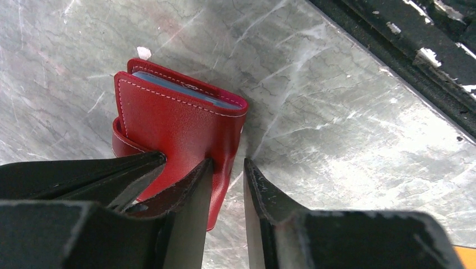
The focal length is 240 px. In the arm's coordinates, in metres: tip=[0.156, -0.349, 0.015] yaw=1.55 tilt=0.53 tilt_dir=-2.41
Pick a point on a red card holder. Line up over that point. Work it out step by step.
Red card holder: at (169, 123)
Where the gripper would land: (227, 164)
Error right in the picture ≈ -0.031 m
Error up in the picture ≈ 0.027 m
Picture right, in the arm's axes = (cos(yaw), sin(yaw)) = (cos(1.55), sin(1.55)) = (0.021, 1.000)
Picture up, in the arm's axes = (-sin(yaw), cos(yaw)) = (-1.000, 0.021)
Move = error right × picture right + error up × picture up = -0.031 × (0.021, 1.000) + 0.027 × (-1.000, 0.021) = (-0.028, -0.030) m
New position = tip + move = (0.156, -0.349) + (-0.028, -0.030) = (0.128, -0.379) m
Distance to move = √((-0.028)² + (-0.030)²) = 0.041 m
Already lined up (within 0.02 m)? 0.041 ≥ 0.02, so no
